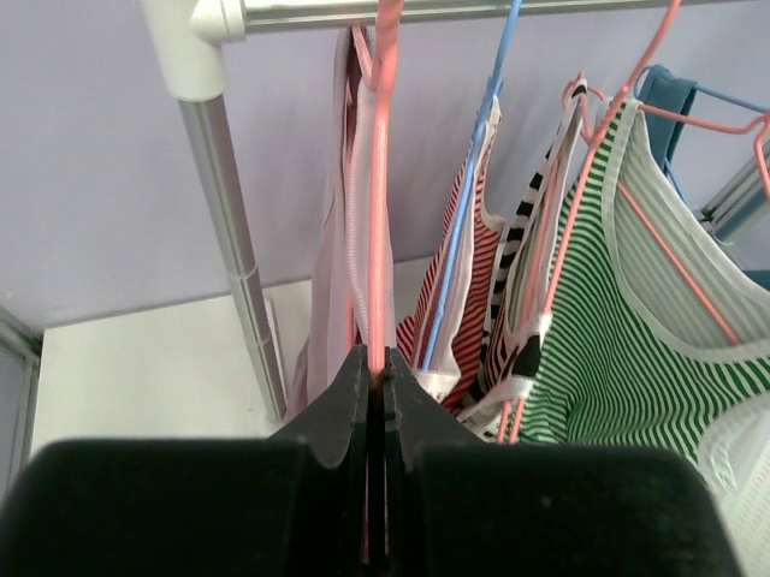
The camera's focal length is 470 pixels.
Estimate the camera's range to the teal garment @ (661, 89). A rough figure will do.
The range from the camera to the teal garment @ (661, 89) is 465 mm.
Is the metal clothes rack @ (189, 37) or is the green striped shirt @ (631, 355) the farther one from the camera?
In this photo, of the metal clothes rack @ (189, 37) and the green striped shirt @ (631, 355), the more distant one is the green striped shirt.
